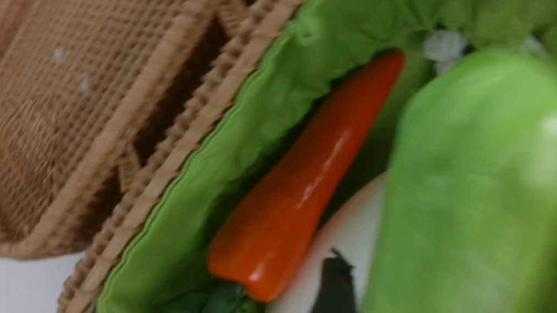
point (211, 212) depth estimate (centimeters): 22.7
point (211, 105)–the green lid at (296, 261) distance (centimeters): not in frame
white radish position in the image: (355, 224)
